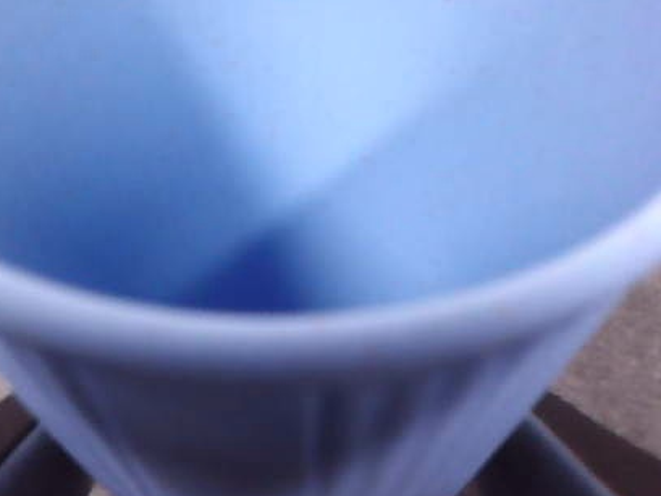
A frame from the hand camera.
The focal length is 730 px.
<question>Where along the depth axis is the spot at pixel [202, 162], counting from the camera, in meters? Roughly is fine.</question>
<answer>0.12 meters</answer>
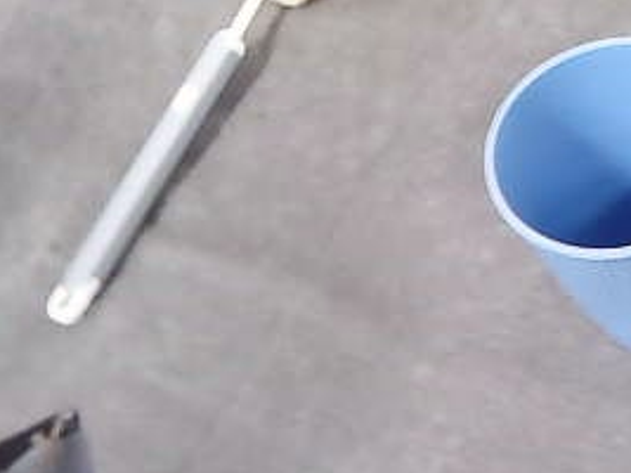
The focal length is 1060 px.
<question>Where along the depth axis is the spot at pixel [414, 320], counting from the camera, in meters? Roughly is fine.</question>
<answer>0.45 meters</answer>
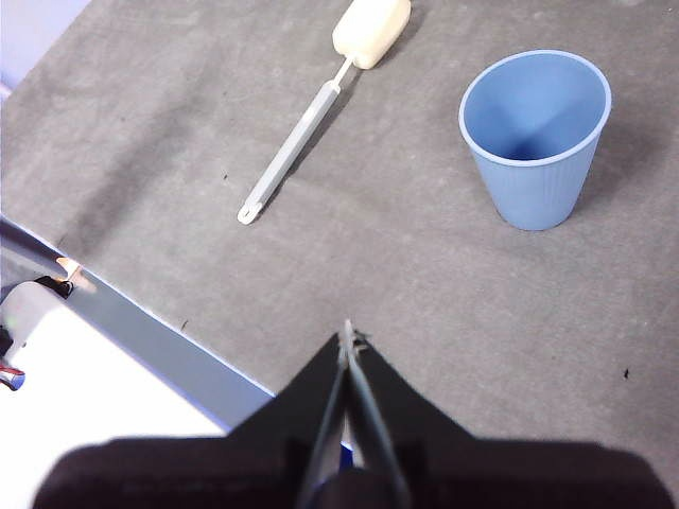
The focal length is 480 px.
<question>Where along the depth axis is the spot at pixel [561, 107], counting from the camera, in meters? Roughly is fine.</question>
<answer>0.31 meters</answer>
